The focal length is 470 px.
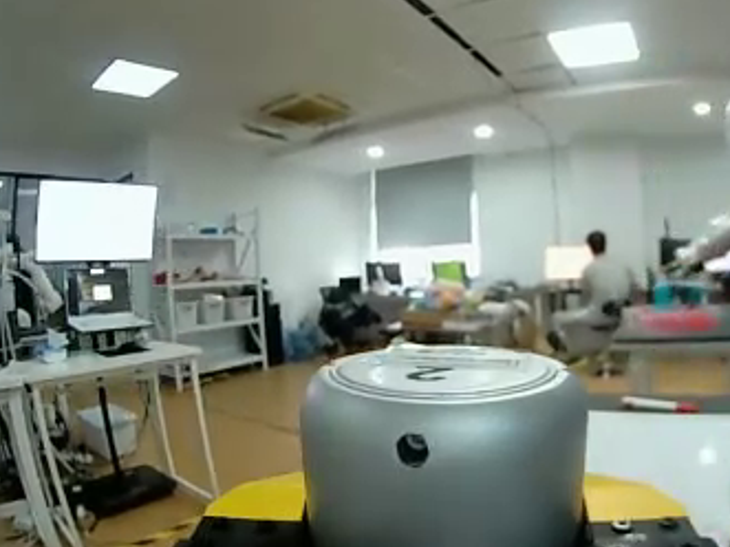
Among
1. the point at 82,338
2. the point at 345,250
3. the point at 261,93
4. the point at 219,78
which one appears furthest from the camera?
the point at 345,250

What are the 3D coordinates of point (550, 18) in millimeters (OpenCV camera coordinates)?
(1137, -1690, 2557)

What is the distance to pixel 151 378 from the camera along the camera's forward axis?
7.004ft

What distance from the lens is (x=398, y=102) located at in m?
4.271

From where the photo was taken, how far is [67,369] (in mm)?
1450

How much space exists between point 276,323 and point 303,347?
0.457 m

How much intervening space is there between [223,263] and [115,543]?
3.896 metres

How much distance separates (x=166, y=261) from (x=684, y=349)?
431.5cm

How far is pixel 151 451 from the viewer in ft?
8.378

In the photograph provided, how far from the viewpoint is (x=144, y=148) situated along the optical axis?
14.796 ft

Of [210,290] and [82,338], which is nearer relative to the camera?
[82,338]

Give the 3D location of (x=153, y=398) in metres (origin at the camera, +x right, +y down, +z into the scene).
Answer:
(-1.097, 0.613, 2.150)

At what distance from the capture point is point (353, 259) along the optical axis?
6.308m

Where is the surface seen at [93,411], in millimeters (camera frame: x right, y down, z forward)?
(-1788, 853, 2561)

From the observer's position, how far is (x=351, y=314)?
5495 mm

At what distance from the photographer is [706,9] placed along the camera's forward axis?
204.6cm

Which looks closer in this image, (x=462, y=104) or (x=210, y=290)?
(x=462, y=104)

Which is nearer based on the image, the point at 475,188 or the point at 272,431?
the point at 272,431

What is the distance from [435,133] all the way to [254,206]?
223.7cm

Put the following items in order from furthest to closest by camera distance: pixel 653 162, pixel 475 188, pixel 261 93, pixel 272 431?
1. pixel 475 188
2. pixel 653 162
3. pixel 261 93
4. pixel 272 431

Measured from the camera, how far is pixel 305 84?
374.5 cm

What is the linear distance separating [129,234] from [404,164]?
4224mm

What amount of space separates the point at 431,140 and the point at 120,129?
134.36 inches
